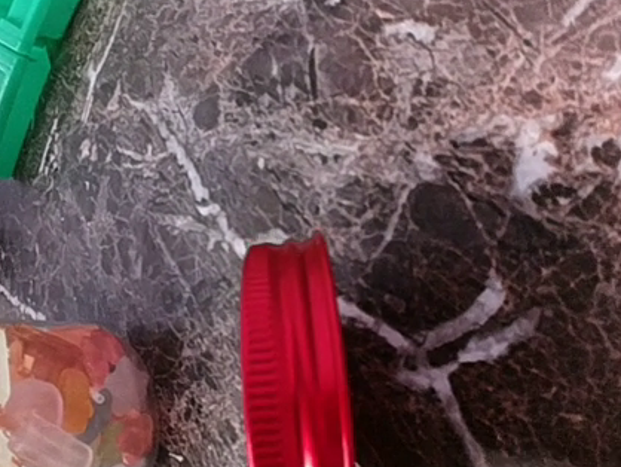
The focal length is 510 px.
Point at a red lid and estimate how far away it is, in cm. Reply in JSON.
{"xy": [299, 423], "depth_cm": 7.2}
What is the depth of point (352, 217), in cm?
12.3
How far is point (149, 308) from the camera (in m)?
0.182
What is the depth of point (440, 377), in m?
0.101
